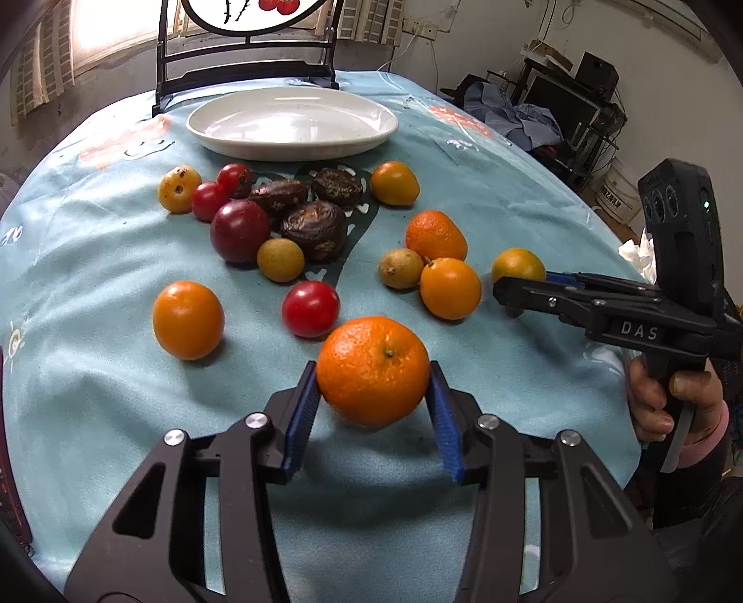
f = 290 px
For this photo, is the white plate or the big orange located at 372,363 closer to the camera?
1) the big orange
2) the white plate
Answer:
1
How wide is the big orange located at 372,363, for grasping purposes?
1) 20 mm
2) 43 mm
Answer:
2
